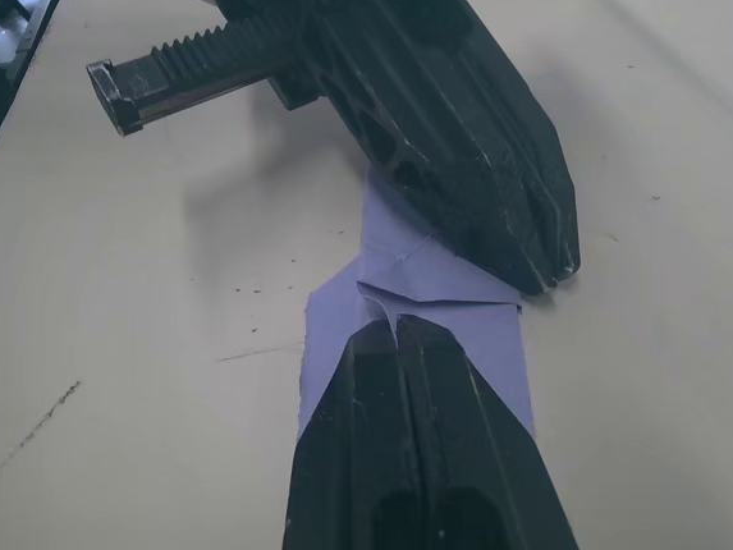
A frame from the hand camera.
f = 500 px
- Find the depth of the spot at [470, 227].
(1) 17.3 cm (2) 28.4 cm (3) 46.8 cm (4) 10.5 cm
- (4) 10.5 cm
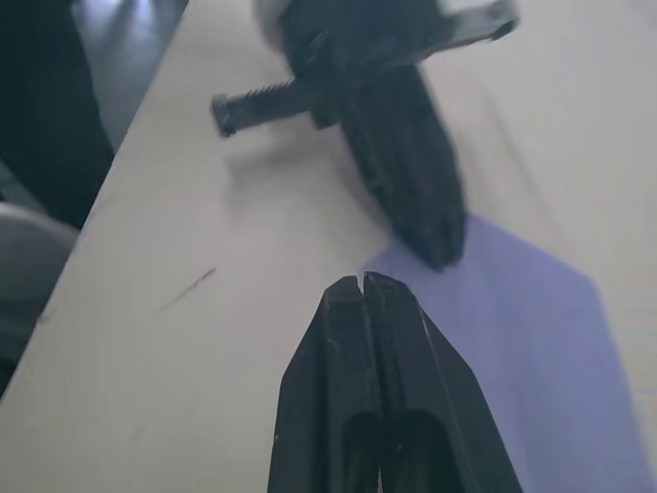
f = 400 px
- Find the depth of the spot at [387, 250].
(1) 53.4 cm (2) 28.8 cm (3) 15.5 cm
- (3) 15.5 cm
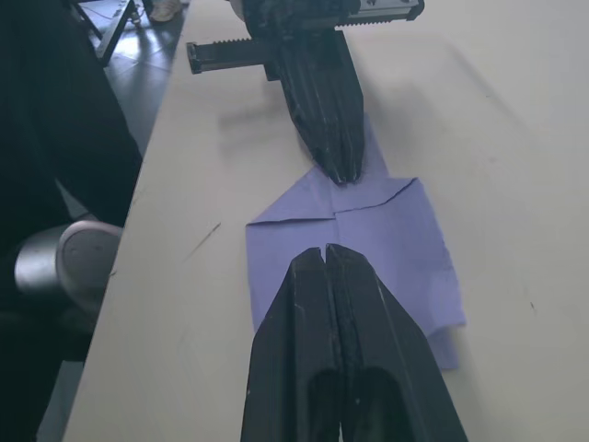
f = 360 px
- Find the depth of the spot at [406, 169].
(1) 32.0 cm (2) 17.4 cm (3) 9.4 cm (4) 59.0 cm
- (2) 17.4 cm
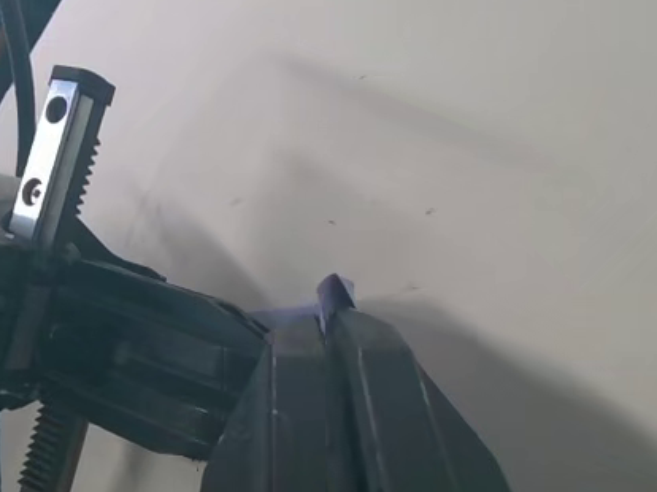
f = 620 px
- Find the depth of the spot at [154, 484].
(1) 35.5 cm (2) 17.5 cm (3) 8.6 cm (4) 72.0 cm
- (2) 17.5 cm
